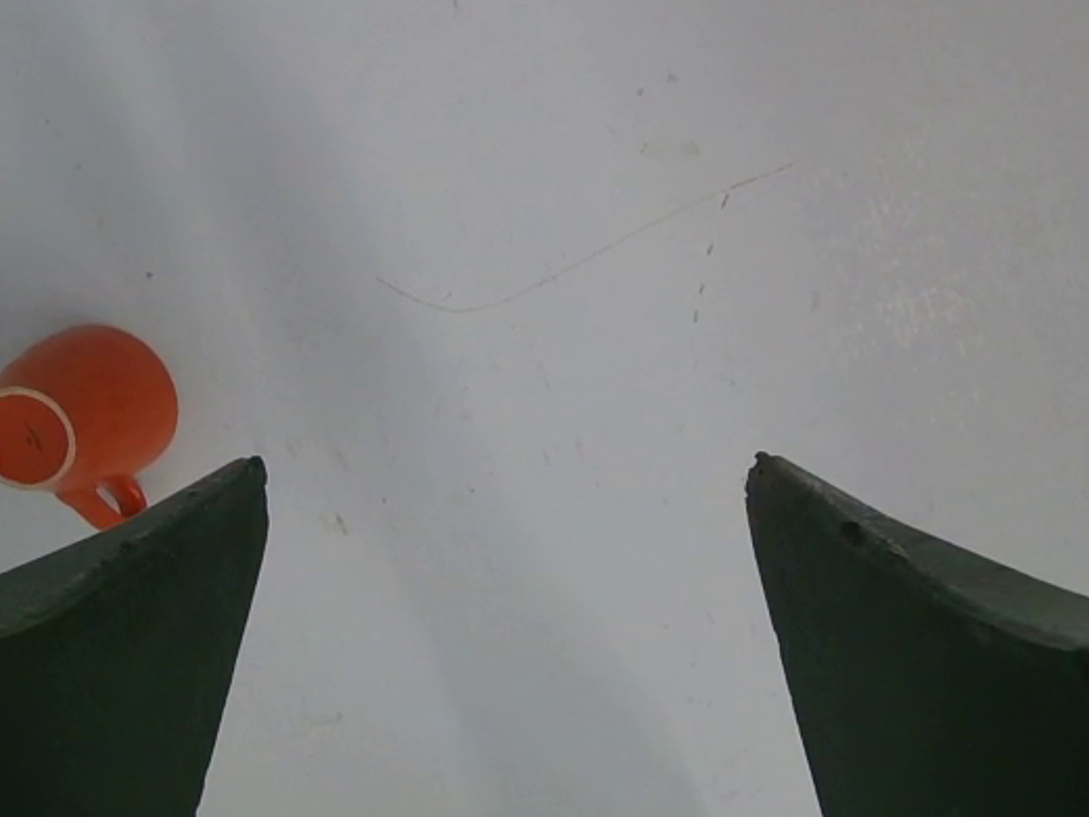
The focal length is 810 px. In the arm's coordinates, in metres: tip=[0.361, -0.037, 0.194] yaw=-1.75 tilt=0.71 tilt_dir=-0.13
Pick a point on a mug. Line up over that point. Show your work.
Mug: at (76, 418)
Spot straight below the gripper: (529, 334)
Offset right in the image ≈ -0.159 m
Offset up in the image ≈ -0.023 m
Image right, in the arm's axes = (cos(yaw), sin(yaw)) = (cos(-1.75), sin(-1.75)) = (-0.178, -0.984)
Image up, in the arm's axes = (-sin(yaw), cos(yaw)) = (0.984, -0.178)
Move = offset right × image right + offset up × image up = -0.159 × (-0.178, -0.984) + (-0.023) × (0.984, -0.178) = (0.006, 0.161) m
Target = tip + move = (0.361, -0.037) + (0.006, 0.161) = (0.367, 0.124) m
Distance to move = √(0.006² + 0.161²) = 0.161 m
Lined up already (within 0.02 m)? 0.161 ≥ 0.02, so no
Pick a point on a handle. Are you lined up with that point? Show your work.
Handle: at (122, 487)
Spot straight below the gripper: (529, 334)
Offset right in the image ≈ -0.164 m
Offset up in the image ≈ -0.059 m
Image right, in the arm's axes = (cos(yaw), sin(yaw)) = (cos(-1.75), sin(-1.75)) = (-0.178, -0.984)
Image up, in the arm's axes = (-sin(yaw), cos(yaw)) = (0.984, -0.178)
Move = offset right × image right + offset up × image up = -0.164 × (-0.178, -0.984) + (-0.059) × (0.984, -0.178) = (-0.029, 0.172) m
Target = tip + move = (0.361, -0.037) + (-0.029, 0.172) = (0.332, 0.135) m
Distance to move = √((-0.029)² + 0.172²) = 0.174 m
Lined up (within 0.02 m)? 0.174 ≥ 0.02, so no
